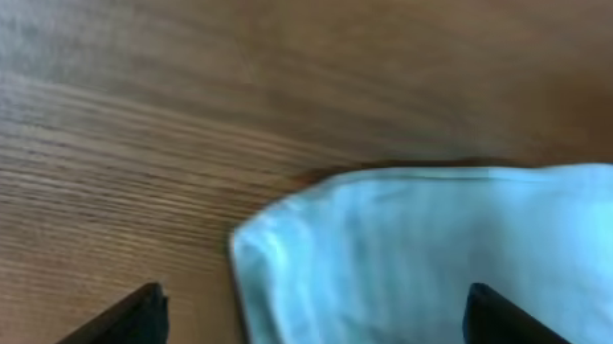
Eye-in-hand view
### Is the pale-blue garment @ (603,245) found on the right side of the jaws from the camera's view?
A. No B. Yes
B

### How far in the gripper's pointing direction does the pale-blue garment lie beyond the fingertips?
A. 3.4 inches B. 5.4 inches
A

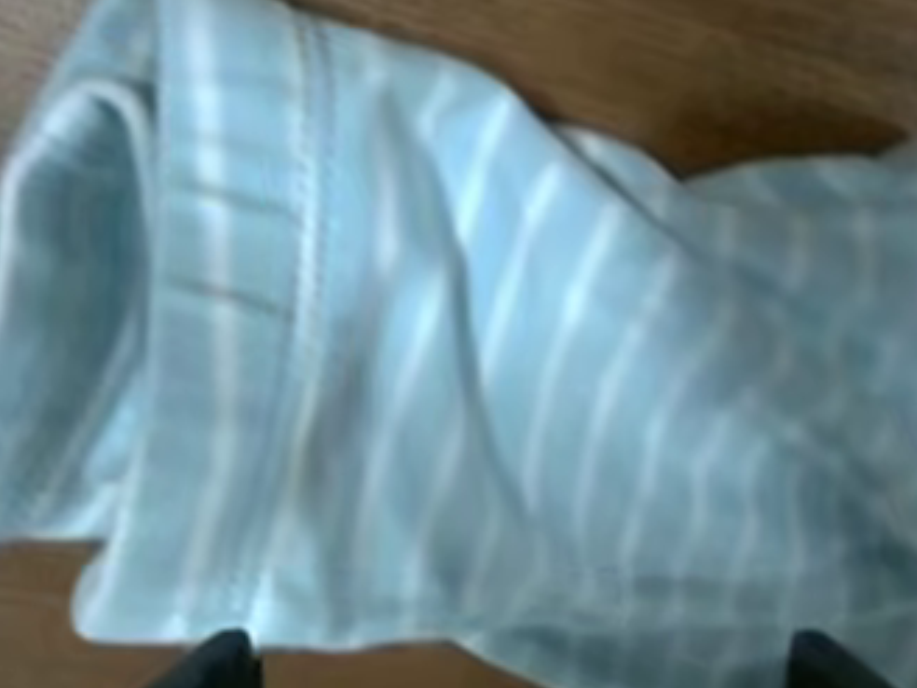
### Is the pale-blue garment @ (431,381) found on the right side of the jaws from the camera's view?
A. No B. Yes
A

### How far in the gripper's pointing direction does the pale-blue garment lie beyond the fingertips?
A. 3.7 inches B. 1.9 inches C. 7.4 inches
B

